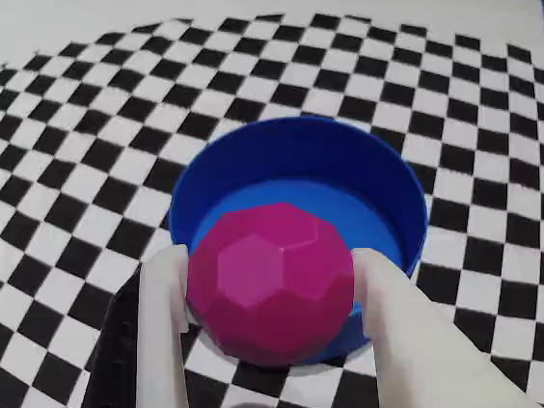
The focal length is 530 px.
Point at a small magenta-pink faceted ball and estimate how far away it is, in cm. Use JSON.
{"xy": [272, 280], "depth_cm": 10.3}
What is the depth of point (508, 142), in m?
0.283
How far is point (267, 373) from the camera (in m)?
0.195
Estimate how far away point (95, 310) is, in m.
0.209
